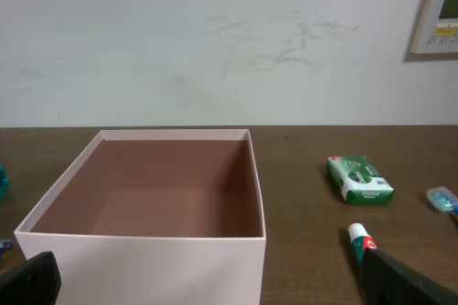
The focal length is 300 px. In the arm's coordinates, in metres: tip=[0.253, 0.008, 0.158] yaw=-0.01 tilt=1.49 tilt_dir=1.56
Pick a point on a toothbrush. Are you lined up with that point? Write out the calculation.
Toothbrush: at (445, 201)
Spot straight below the gripper: below the image
Offset right in the image ≈ 0.295 m
Offset up in the image ≈ 0.231 m
Image right, in the arm's axes = (cos(yaw), sin(yaw)) = (cos(-0.01), sin(-0.01)) = (1.000, -0.010)
Image up, in the arm's axes = (-sin(yaw), cos(yaw)) = (0.010, 1.000)
Move = offset right · image right + offset up · image up = 0.295 · (1.000, -0.010) + 0.231 · (0.010, 1.000) = (0.297, 0.228) m
Target = tip + move = (0.253, 0.008) + (0.297, 0.228) = (0.550, 0.236) m
Length of the move = √(0.297² + 0.228²) = 0.374 m
Lined up (within 0.02 m)? 0.374 ≥ 0.02, so no
